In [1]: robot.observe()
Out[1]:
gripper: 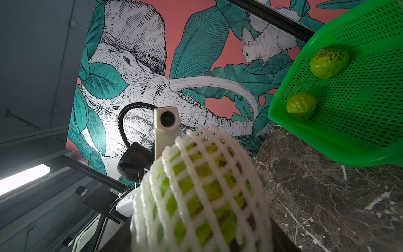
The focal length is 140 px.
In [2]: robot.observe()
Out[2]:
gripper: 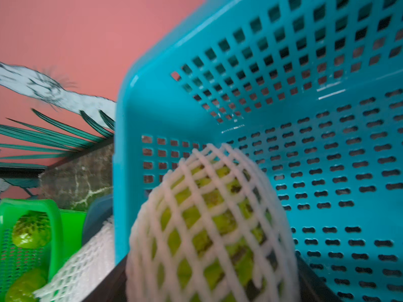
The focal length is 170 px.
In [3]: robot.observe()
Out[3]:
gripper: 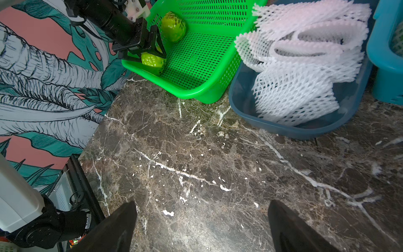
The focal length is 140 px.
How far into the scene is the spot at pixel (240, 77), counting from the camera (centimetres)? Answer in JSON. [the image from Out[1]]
{"result_cm": 63.4}
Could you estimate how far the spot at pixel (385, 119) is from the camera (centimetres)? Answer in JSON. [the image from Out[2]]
{"result_cm": 12.2}
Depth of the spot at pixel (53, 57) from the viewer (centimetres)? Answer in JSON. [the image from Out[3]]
{"result_cm": 45.1}
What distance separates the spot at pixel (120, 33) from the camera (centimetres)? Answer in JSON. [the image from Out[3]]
{"result_cm": 31.7}
